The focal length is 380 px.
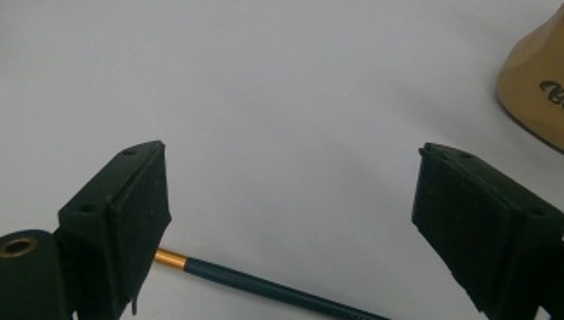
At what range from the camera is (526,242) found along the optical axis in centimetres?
6.8

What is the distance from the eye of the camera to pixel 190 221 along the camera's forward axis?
19.4 cm

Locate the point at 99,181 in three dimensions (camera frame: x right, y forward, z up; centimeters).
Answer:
(-3.8, 7.6, -0.5)

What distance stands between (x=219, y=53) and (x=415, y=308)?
19.0 centimetres

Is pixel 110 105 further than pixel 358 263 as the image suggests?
Yes

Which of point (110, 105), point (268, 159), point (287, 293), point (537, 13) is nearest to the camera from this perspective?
point (287, 293)

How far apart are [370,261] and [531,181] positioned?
9.6 cm

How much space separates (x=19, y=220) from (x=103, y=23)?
15.4 cm

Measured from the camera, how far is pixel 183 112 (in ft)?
0.75

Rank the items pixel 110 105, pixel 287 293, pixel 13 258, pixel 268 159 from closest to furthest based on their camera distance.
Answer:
pixel 13 258 → pixel 287 293 → pixel 268 159 → pixel 110 105

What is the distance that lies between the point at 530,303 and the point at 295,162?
0.15 metres

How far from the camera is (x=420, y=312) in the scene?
17.1cm

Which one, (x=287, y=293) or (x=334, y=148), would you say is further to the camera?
(x=334, y=148)

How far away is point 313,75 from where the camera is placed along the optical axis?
0.24 metres

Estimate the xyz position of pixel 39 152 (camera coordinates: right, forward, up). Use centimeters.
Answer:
(-14.6, 21.7, 0.5)

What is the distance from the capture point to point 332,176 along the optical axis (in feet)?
0.67

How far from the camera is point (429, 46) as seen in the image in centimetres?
25.0

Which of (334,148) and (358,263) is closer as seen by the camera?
(358,263)

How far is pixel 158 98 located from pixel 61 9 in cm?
12.7

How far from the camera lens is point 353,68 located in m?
0.24

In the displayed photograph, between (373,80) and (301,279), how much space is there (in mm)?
129

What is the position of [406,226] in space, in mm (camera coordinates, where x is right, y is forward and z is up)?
(62, 190, -33)

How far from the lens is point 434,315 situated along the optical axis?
0.558 ft
